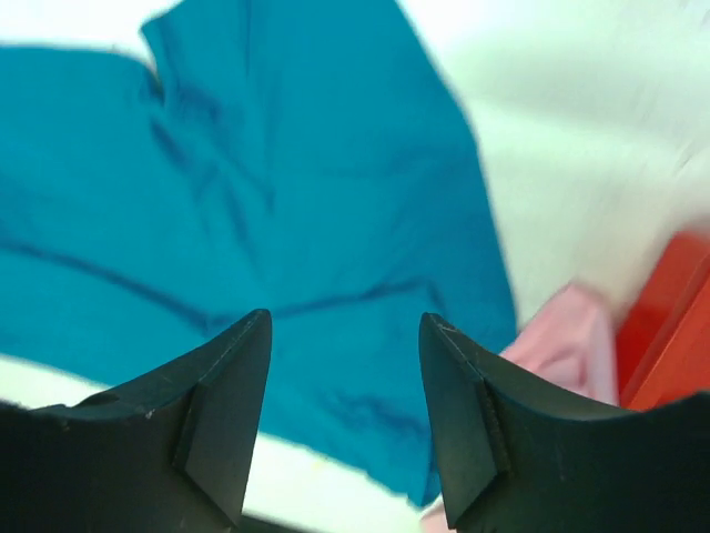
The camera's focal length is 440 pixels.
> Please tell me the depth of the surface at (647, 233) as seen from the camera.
293 mm
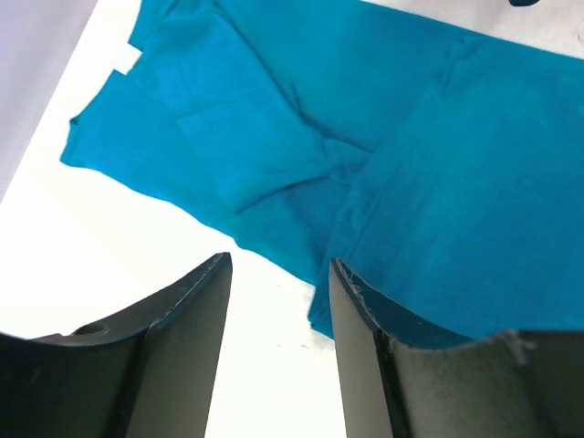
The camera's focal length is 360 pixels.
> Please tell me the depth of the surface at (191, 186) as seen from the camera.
266 mm
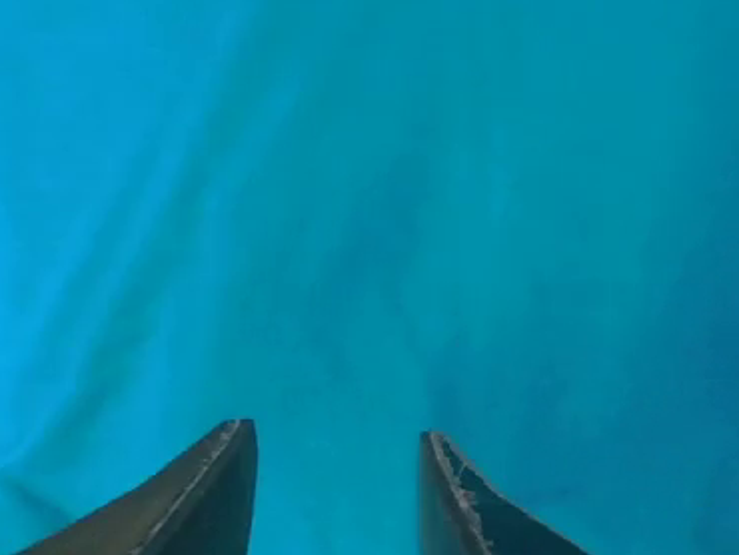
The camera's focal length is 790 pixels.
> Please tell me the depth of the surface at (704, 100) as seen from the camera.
247 mm
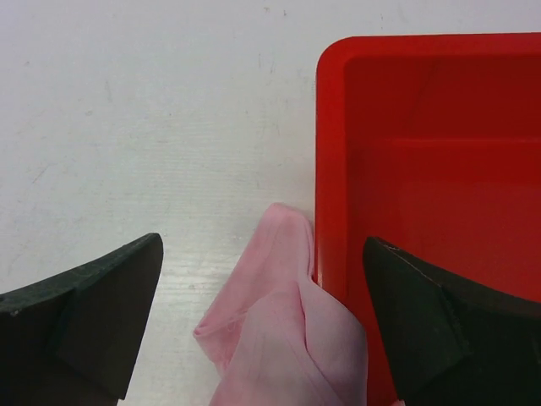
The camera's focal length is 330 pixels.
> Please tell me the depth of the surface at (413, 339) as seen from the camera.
100 mm
